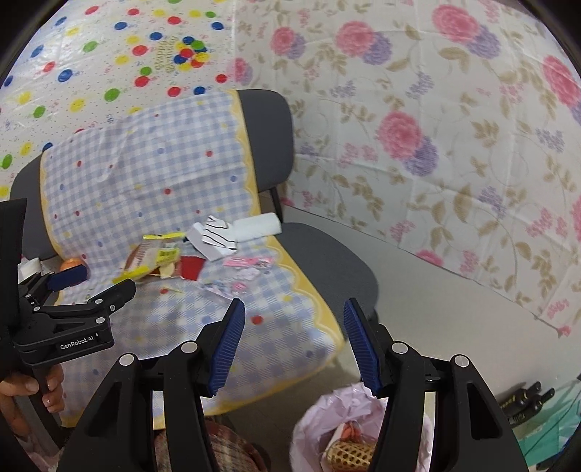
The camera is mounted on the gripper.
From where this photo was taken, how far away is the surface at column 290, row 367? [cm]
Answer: 25 cm.
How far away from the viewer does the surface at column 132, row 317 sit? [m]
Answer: 0.27 m.
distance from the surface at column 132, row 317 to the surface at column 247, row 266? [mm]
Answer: 219 mm.
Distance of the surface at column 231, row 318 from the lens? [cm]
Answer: 10 cm.
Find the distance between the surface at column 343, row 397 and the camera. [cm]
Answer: 35 cm.
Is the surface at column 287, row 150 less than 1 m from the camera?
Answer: Yes.
